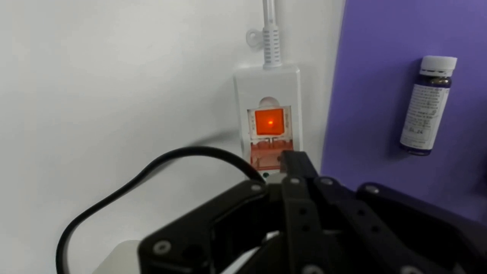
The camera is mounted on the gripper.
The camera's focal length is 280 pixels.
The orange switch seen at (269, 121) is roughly 0.9 in across.
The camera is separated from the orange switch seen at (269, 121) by 8.4 in.
